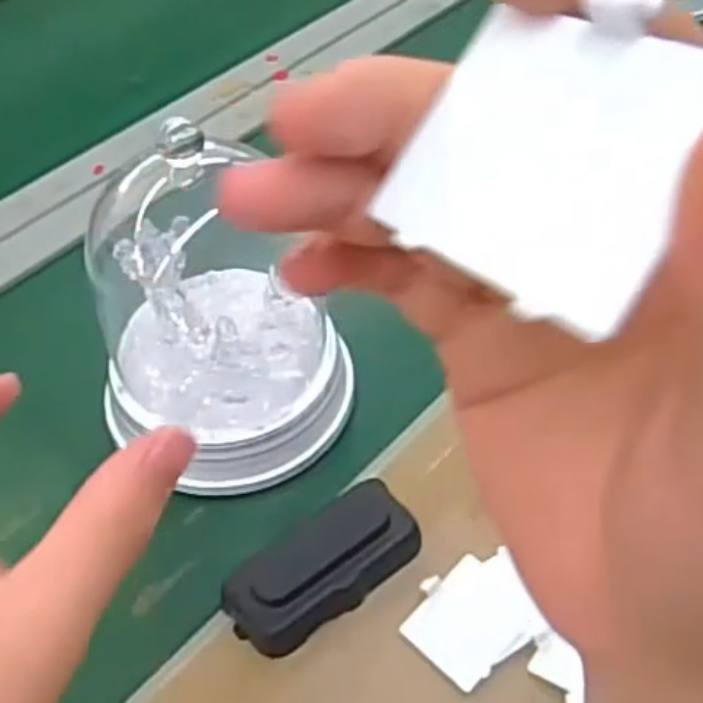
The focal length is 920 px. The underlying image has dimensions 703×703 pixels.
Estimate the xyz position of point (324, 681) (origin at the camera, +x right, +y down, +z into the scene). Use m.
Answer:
(-0.013, 0.163, 0.468)

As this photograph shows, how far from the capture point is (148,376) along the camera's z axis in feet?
1.853

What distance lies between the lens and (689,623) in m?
0.178

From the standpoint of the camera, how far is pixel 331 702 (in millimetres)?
462

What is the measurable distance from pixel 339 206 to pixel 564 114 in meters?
0.044

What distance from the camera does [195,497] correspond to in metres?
0.548

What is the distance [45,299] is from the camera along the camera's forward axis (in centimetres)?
72.2

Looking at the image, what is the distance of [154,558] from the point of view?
20.44 inches

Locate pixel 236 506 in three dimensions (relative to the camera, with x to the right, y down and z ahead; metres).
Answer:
(-0.067, 0.090, 0.545)

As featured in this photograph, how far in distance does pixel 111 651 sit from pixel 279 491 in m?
0.126

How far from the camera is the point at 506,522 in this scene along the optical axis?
0.698 feet

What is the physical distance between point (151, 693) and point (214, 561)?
0.251 ft

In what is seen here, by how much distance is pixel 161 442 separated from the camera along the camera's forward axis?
24.3 cm

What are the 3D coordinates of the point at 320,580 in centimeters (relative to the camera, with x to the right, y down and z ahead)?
(-1.6, 11.8, 48.6)

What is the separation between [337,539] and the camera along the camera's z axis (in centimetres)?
49.9
